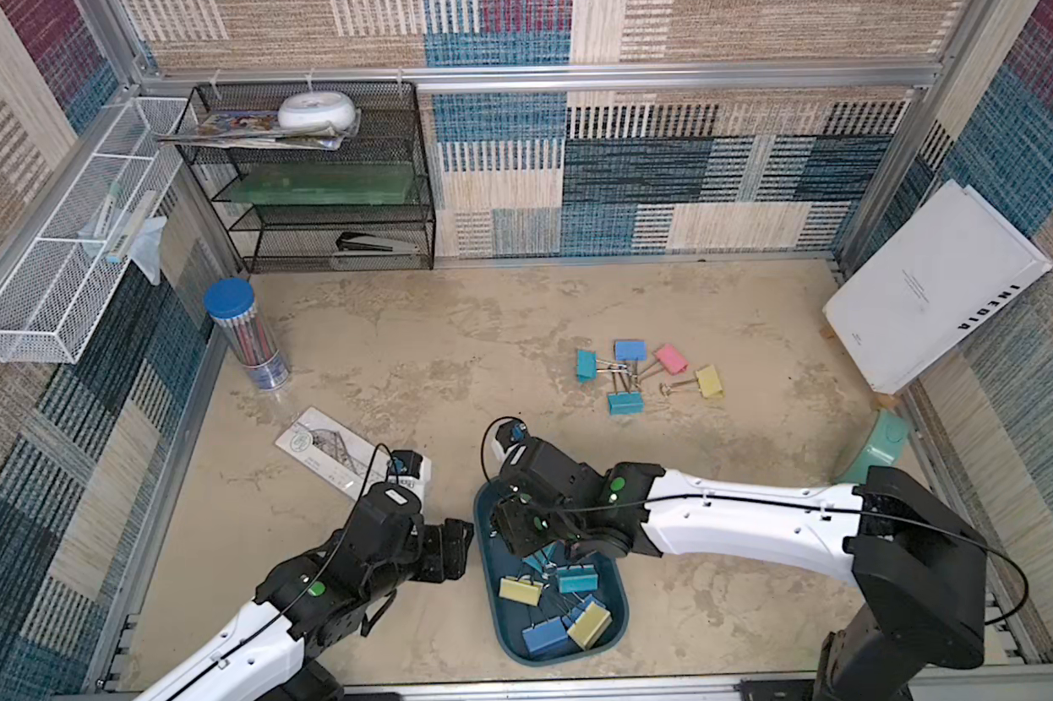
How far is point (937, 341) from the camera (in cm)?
88.6
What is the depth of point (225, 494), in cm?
94.7
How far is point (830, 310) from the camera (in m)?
1.056
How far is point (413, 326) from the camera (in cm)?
114.8
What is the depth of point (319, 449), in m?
0.974
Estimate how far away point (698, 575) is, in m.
0.864
